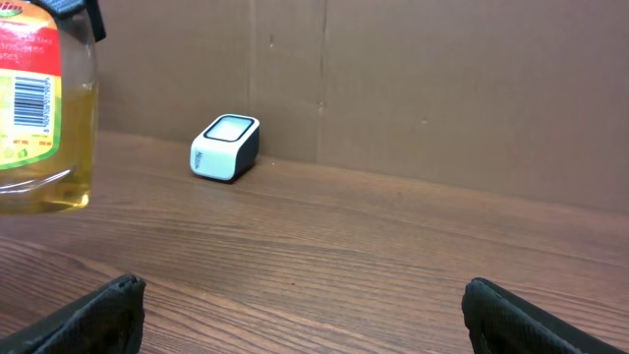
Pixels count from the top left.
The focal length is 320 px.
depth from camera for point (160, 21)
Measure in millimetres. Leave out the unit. 641
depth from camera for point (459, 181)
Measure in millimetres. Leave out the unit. 595
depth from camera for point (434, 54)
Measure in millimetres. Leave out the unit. 526
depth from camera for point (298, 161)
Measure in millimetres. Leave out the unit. 667
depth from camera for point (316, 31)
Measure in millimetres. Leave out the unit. 563
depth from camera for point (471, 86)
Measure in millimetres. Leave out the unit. 530
